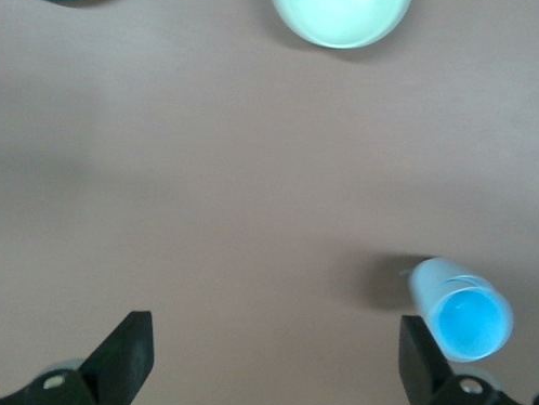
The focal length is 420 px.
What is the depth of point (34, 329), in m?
0.53
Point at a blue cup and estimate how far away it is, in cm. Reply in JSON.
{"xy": [469, 319], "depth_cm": 45.2}
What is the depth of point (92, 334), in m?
0.54
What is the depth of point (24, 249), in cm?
51.4
